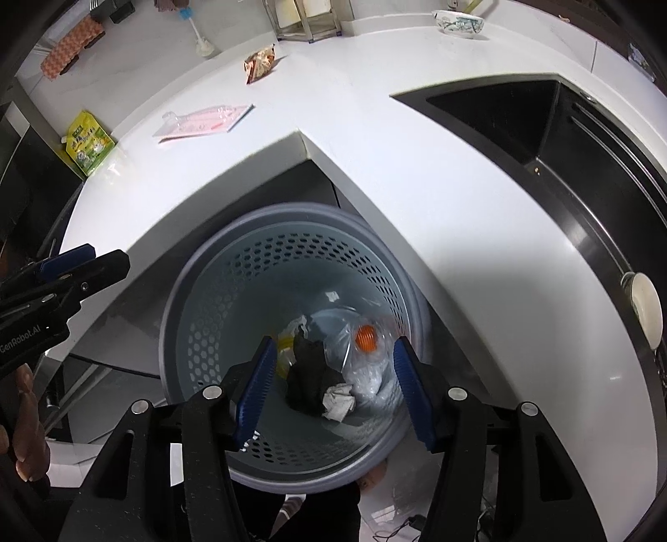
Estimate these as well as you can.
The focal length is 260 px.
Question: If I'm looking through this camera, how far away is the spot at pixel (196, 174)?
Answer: 20.6 cm

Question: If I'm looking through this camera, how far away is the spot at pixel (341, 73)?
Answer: 24.3 cm

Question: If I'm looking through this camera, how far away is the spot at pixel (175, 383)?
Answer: 21.5 cm

